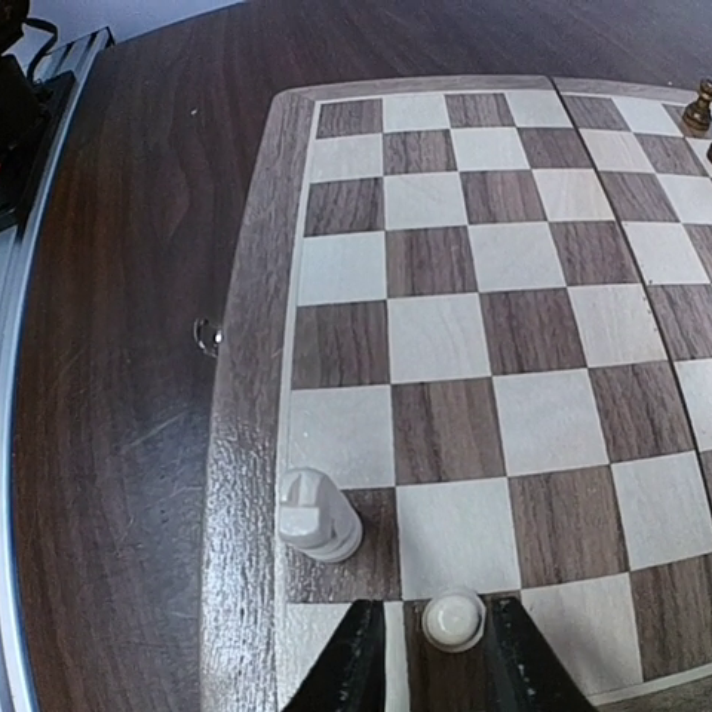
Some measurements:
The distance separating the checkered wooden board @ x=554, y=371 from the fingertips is 81 millimetres.
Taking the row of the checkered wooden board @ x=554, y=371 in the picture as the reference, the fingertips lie below it.
